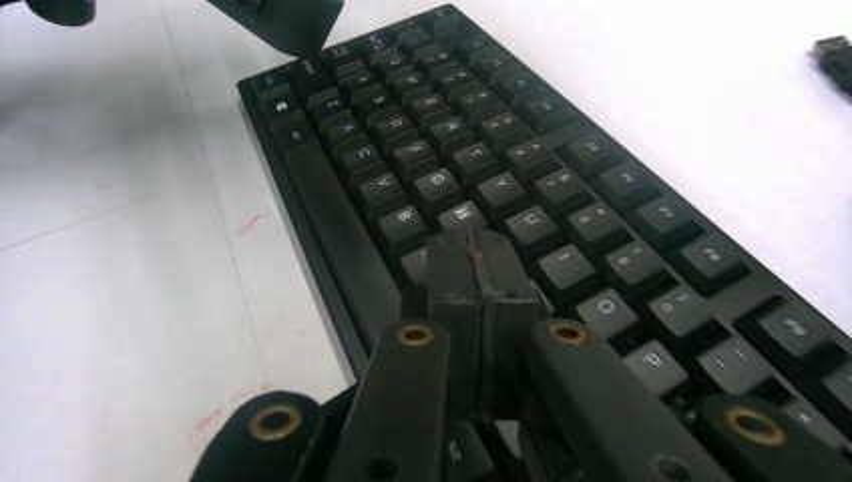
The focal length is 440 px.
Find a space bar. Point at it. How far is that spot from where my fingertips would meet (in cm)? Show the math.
Where the fingertips would meet: at (459, 265), depth: about 11.2 cm
Space bar: at (356, 266), depth: about 14.8 cm
Forward = object depth - fingertip depth = 14.8 - 11.2 = 3.6 cm
Right of the fingertips: about -3.2 cm
Down from the fingertips: about 0.2 cm
Straight-line distance = sqrt(forward^2 + right^2 + down^2) = sqrt(3.6^2 + (-3.2)^2 + 0.2^2) = 4.8 cm
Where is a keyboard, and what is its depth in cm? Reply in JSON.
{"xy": [420, 141], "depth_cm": 17.8}
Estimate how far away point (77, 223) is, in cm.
19.2
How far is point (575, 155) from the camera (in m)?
0.166
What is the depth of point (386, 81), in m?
0.207
